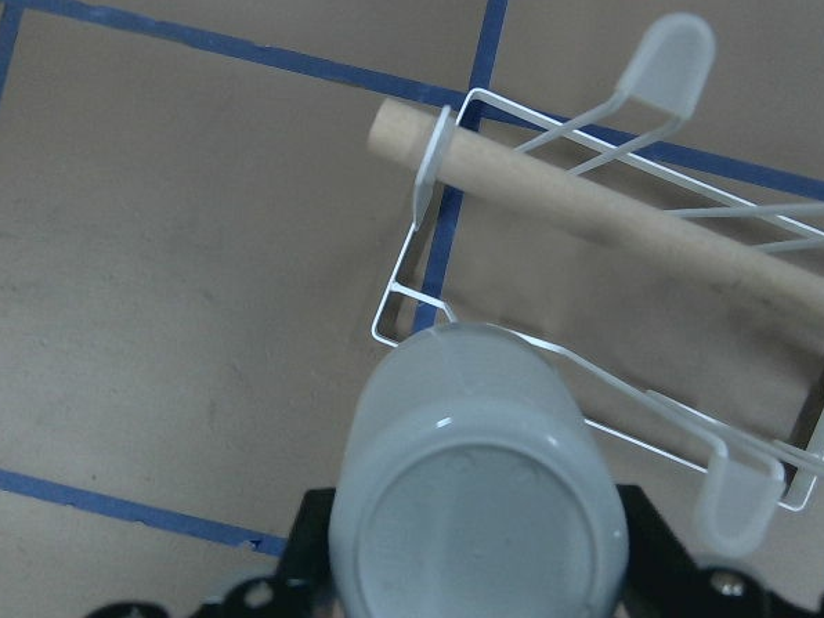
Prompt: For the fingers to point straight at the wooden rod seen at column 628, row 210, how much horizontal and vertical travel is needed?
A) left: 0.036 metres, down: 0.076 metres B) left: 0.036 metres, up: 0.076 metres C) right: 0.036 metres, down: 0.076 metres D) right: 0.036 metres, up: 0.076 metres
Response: D

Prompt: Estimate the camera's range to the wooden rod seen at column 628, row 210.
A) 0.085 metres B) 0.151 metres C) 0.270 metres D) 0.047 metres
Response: B

